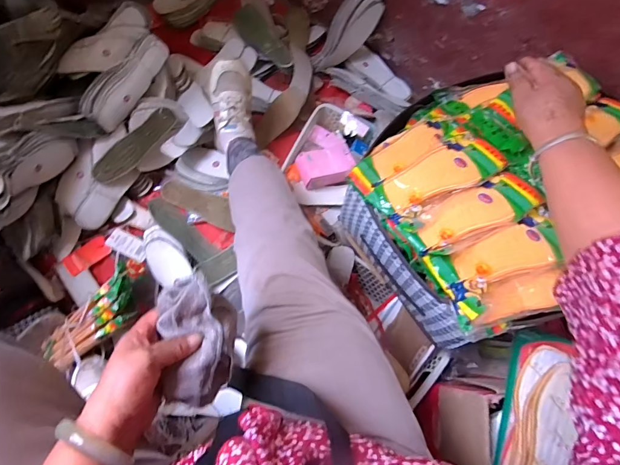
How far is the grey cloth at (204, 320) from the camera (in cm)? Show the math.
Opposite edges: (196, 271), (196, 407)
Real span ~ 13.9 cm
Span in the image = 407 - 271 = 136 px
Focal length ~ 380 px
Depth = focal length * real span / span in the image = 380 * 13.9 / 136 = 38.8 cm
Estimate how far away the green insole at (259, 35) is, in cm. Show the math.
Opposite edges: (237, 10), (290, 66)
Real span ~ 19.6 cm
Span in the image = sqrt((290 - 237)**2 + (66 - 10)**2) = 77 px
Depth = focal length * real span / span in the image = 380 * 19.6 / 77 = 96.7 cm
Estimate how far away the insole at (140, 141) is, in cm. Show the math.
Opposite edges: (97, 181), (173, 111)
Real span ~ 22.7 cm
Span in the image = sqrt((173 - 97)**2 + (181 - 111)**2) = 103 px
Depth = focal length * real span / span in the image = 380 * 22.7 / 103 = 83.7 cm
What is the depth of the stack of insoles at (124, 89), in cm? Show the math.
Opposite edges: (160, 38), (92, 120)
Real span ~ 23.8 cm
Span in the image = sqrt((160 - 92)**2 + (120 - 38)**2) = 107 px
Depth = focal length * real span / span in the image = 380 * 23.8 / 107 = 84.5 cm
